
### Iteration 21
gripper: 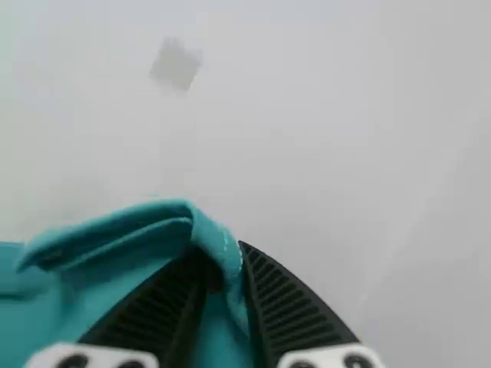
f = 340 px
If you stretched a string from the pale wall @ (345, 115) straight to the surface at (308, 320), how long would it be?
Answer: 518 mm
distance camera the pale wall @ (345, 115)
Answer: 566 mm
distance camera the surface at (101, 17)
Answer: 461 mm

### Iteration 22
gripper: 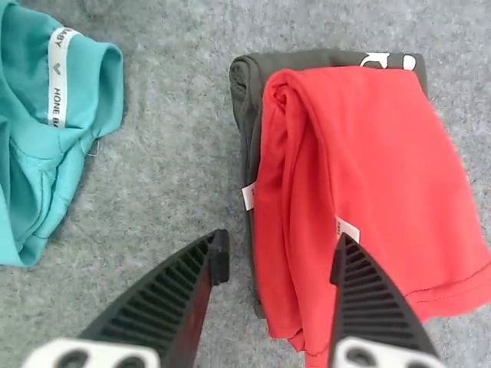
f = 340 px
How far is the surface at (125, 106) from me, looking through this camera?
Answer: 207 mm
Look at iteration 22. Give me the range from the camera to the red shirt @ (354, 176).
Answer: 185 mm
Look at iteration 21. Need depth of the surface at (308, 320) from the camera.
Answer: 89 mm
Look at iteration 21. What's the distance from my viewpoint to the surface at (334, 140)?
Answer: 581 mm
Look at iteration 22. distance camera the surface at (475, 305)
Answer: 199 mm
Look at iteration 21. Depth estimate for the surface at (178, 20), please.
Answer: 477 mm
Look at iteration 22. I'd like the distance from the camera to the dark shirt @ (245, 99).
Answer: 192 mm
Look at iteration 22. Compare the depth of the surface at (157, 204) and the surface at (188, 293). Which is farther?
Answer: the surface at (157, 204)
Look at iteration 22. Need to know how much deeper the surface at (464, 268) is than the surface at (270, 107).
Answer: 35 mm
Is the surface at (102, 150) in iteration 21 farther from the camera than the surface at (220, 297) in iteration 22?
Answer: yes
